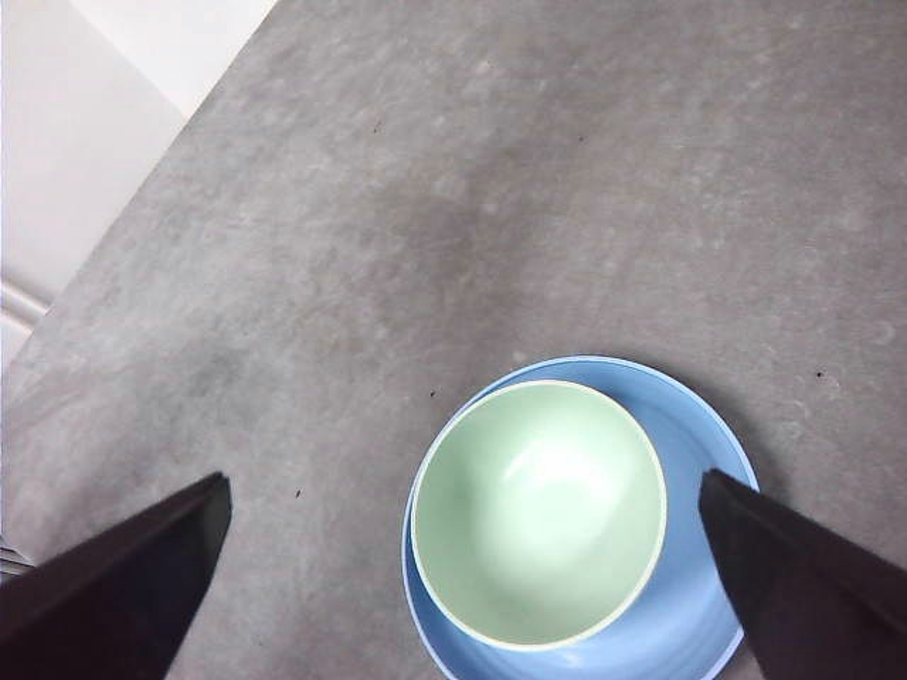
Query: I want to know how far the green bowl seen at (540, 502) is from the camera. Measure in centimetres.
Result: It's 37.9 centimetres away.
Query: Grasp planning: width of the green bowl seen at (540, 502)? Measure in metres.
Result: Roughly 0.133 metres.
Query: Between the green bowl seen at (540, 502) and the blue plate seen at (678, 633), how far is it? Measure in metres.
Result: I get 0.099 metres.
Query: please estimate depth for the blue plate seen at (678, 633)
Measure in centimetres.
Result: It's 31.5 centimetres away.
